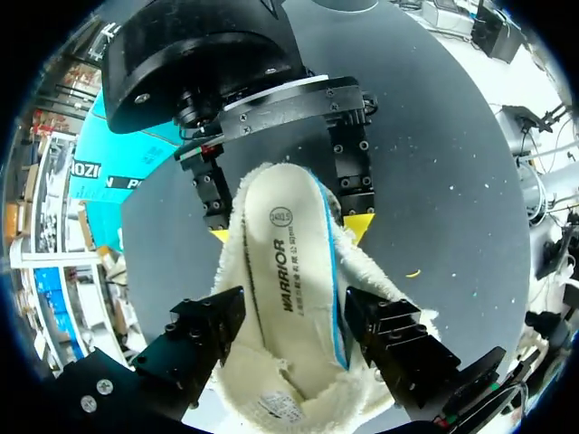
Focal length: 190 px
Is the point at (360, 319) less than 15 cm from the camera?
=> yep
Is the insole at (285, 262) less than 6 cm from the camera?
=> nope
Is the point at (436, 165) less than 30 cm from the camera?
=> yep
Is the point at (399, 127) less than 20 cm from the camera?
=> yep
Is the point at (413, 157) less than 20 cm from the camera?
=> yep
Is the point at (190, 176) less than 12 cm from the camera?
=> nope
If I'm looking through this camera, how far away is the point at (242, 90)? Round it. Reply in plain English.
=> From where the picture was taken, the point at (242, 90) is about 8 cm away.
